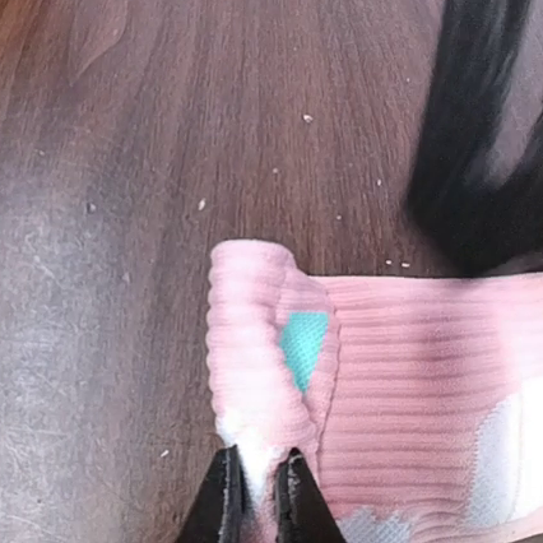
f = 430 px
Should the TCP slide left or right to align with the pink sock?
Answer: With the gripper as reference, the pink sock sits to the right.
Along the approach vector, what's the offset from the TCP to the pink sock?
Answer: Measured along the approach axis, the fingertips are short of the pink sock by 13 mm.
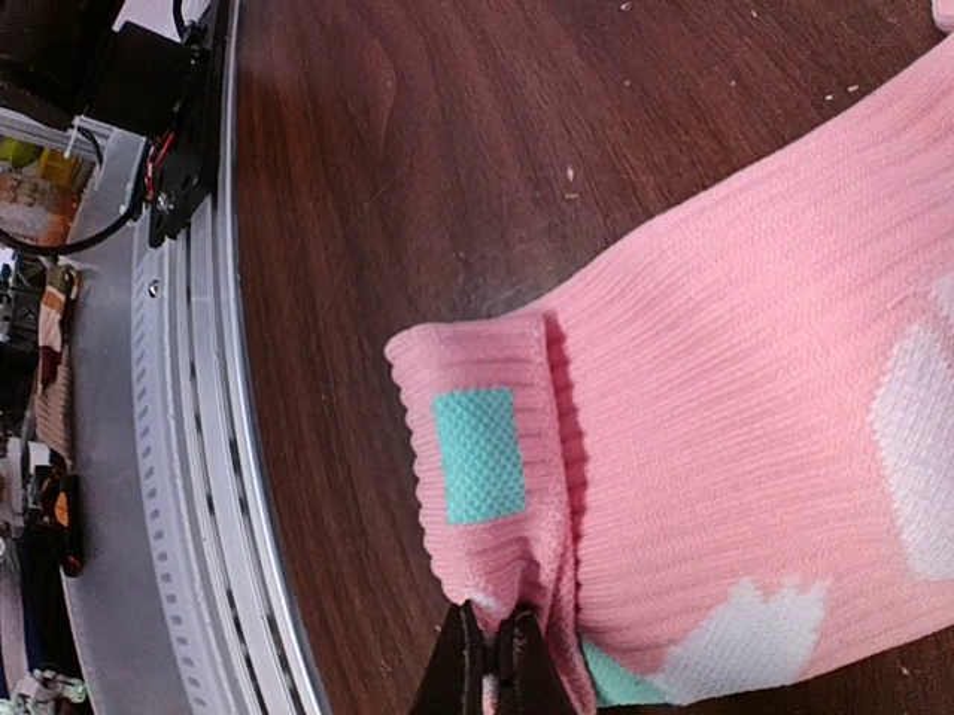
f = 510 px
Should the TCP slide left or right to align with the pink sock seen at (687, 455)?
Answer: With the gripper as reference, the pink sock seen at (687, 455) sits to the right.
